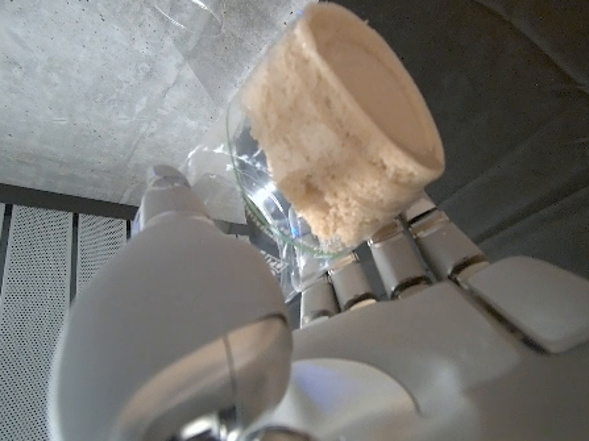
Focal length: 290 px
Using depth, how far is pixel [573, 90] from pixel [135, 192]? 1533 mm
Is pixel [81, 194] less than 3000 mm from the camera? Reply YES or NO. YES
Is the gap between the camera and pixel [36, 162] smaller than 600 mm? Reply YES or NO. NO
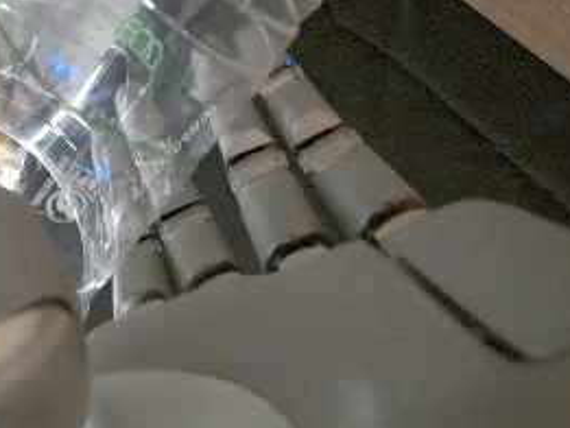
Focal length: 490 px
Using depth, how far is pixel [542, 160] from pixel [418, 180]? 106 mm
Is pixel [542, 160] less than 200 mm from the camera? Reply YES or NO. NO
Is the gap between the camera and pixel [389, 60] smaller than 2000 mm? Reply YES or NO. YES
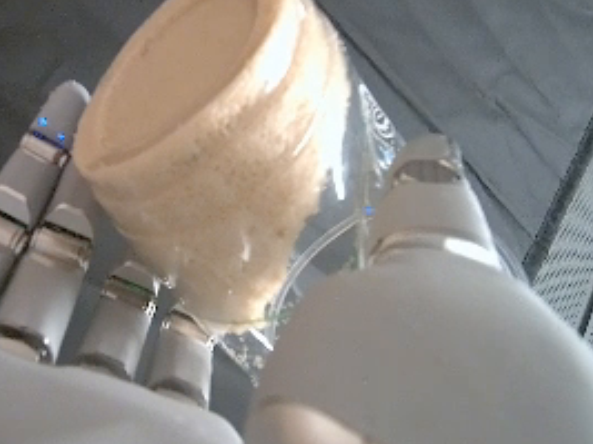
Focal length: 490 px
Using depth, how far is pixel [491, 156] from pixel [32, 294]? 757 mm
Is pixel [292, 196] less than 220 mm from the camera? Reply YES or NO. YES
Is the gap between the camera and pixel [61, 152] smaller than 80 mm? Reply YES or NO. NO
